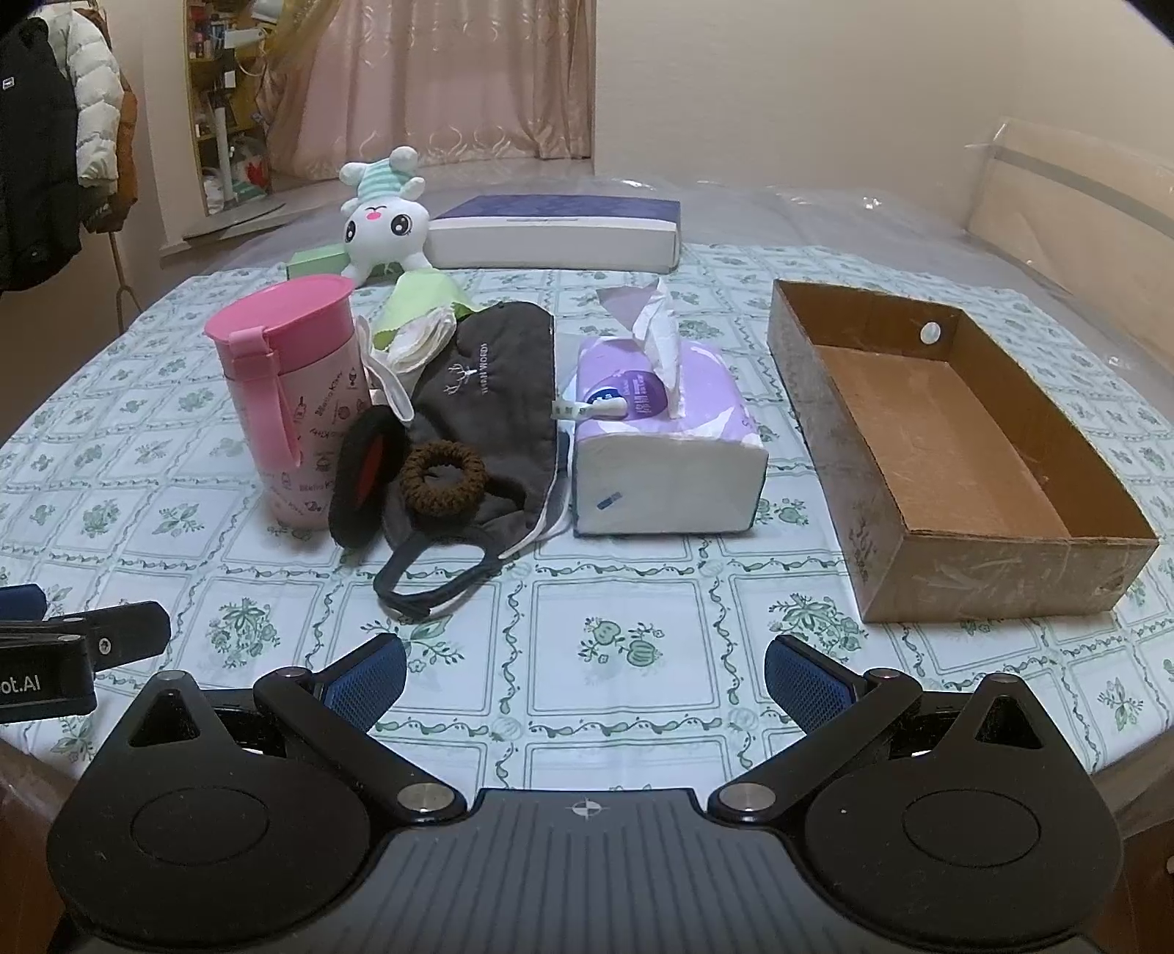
**If this image were split down the middle into two tiles, which tile would hold the pink cup, right or left?**
Left

**Suppose the image is a map with north at the bottom. Is the pink cup north of the brown scrunchie?**
No

